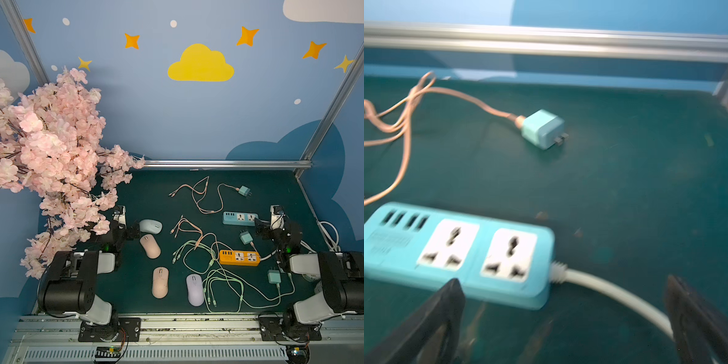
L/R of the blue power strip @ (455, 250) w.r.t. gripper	left
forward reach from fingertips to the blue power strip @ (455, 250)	5.8 centimeters
